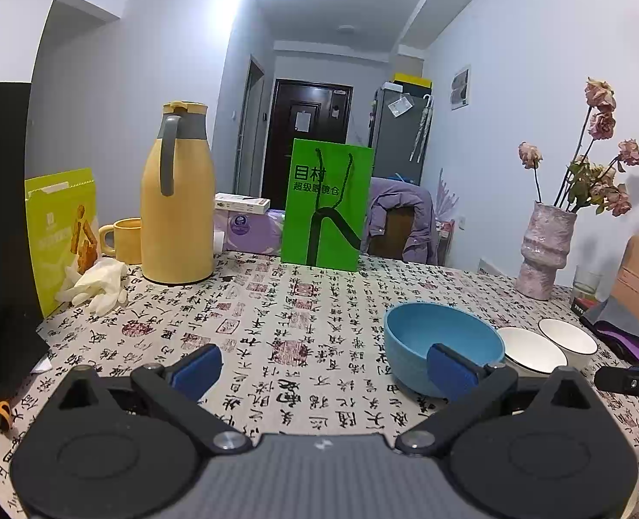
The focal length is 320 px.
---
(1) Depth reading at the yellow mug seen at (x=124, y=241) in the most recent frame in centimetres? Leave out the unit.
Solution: 57.1
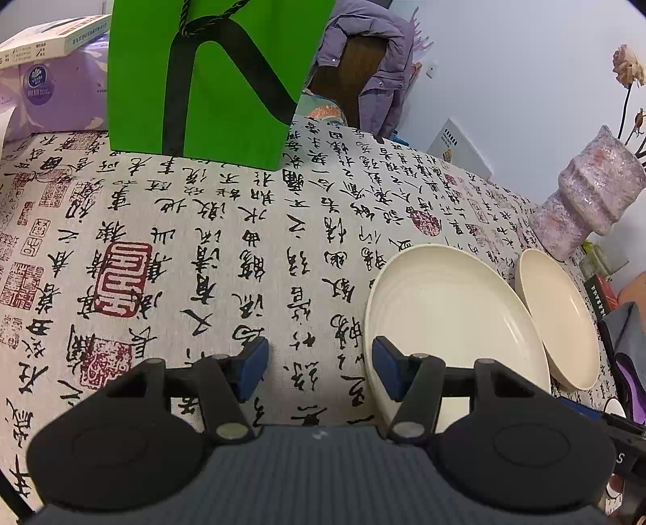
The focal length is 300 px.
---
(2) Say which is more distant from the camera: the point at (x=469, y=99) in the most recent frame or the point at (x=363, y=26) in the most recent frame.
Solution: point at (x=469, y=99) in the most recent frame
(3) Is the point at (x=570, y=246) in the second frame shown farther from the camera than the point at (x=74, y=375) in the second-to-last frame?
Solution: Yes
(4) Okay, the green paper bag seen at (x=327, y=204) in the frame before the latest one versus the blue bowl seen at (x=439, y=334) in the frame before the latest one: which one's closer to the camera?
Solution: blue bowl
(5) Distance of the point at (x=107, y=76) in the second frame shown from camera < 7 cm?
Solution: No
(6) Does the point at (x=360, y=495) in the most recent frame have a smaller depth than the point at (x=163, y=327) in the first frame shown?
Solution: Yes
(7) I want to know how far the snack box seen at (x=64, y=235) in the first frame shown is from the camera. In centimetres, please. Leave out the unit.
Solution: 39.2
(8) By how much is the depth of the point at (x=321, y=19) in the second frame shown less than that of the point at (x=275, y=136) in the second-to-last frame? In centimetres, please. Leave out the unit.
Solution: 464.1
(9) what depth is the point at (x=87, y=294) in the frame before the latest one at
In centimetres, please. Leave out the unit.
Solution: 40.7
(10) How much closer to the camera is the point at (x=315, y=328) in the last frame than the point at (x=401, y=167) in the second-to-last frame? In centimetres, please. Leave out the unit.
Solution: 296.3
